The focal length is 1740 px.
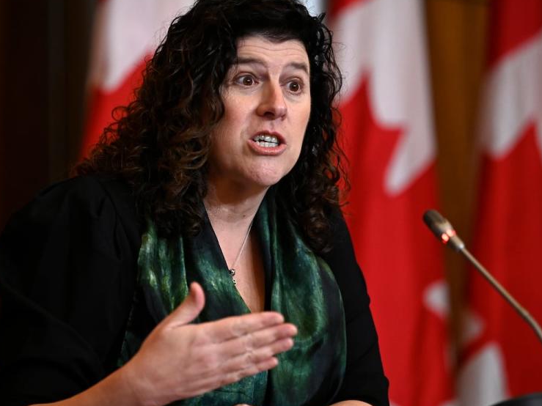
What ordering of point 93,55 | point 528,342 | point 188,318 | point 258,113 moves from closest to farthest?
1. point 188,318
2. point 258,113
3. point 93,55
4. point 528,342

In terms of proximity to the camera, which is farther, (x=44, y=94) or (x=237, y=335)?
(x=44, y=94)

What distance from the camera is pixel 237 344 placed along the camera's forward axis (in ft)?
8.14

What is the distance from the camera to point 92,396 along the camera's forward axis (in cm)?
266

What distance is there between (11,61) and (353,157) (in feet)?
4.22

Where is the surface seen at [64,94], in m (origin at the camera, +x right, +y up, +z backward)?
(-0.77, 0.40, -6.41)

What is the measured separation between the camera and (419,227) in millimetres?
6421

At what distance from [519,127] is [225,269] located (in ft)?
11.8

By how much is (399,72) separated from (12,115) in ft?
4.65

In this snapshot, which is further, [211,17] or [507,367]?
[507,367]

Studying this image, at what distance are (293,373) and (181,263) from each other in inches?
12.3

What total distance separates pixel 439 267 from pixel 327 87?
8.67 ft

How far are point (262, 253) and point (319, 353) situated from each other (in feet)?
1.01

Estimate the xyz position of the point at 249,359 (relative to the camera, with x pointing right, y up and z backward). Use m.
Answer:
(-0.03, -0.23, -2.51)

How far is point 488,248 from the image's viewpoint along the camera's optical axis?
22.2ft

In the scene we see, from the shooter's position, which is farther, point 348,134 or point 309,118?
point 348,134

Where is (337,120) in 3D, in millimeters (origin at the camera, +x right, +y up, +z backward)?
(241, 298, -6286)

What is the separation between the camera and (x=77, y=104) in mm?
6386

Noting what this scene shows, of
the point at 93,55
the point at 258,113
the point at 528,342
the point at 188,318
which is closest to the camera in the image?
the point at 188,318

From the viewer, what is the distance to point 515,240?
6804mm

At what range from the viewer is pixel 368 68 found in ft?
20.8

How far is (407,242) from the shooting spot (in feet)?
20.8

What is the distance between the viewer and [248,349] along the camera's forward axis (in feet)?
8.22
